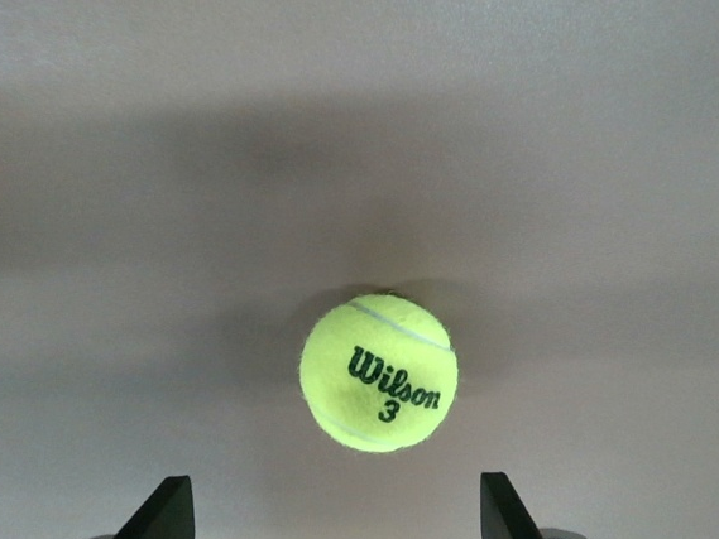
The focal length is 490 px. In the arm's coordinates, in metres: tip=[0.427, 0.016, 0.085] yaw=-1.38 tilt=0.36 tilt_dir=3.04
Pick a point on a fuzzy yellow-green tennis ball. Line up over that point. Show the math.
Fuzzy yellow-green tennis ball: at (379, 373)
Going straight down, the gripper lands at: (350, 414)
Offset right in the picture ~ 0.010 m
Offset up in the picture ~ 0.017 m
Picture right, in the arm's axes = (cos(yaw), sin(yaw)) = (cos(-1.38), sin(-1.38)) = (0.190, -0.982)
Picture up, in the arm's axes = (-sin(yaw), cos(yaw)) = (0.982, 0.190)
Move = offset right * picture right + offset up * picture up = 0.010 * (0.190, -0.982) + 0.017 * (0.982, 0.190) = (0.019, -0.007) m
Goal = tip + move = (0.427, 0.016) + (0.019, -0.007) = (0.446, 0.009) m
Length of the move = sqrt(0.019**2 + (-0.007)**2) = 0.02025 m
Lined up already (within 0.02 m)? 0.02025 >= 0.02, so no
